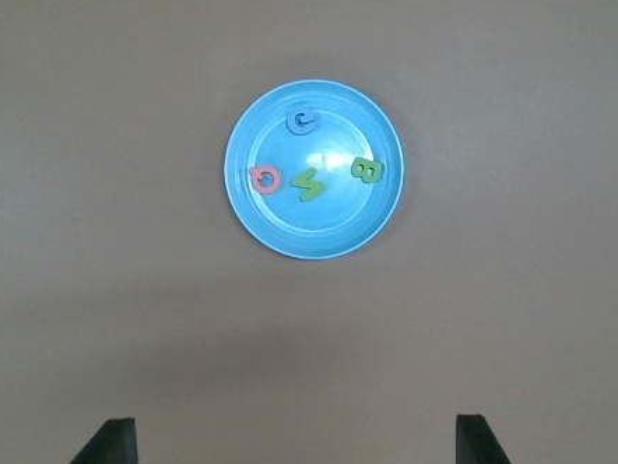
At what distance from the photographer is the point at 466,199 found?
0.618 metres

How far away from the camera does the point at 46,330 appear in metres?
0.641

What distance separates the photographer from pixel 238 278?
0.630 m

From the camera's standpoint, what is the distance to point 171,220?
0.631 metres

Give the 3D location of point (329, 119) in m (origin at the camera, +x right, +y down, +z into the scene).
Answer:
(0.024, -0.128, 0.614)

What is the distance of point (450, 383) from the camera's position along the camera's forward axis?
2.050ft

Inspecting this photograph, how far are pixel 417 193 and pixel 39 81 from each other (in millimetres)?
454

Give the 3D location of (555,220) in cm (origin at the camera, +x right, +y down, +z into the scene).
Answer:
(28.6, -1.4, 61.4)

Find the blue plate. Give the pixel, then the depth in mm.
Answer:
(343,220), 618 mm

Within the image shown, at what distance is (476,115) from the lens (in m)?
0.613

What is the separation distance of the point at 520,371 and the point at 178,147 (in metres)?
0.475

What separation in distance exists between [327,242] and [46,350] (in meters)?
0.352

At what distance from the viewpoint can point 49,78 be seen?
632mm

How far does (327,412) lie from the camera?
2.069 ft

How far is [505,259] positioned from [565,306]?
0.091 metres
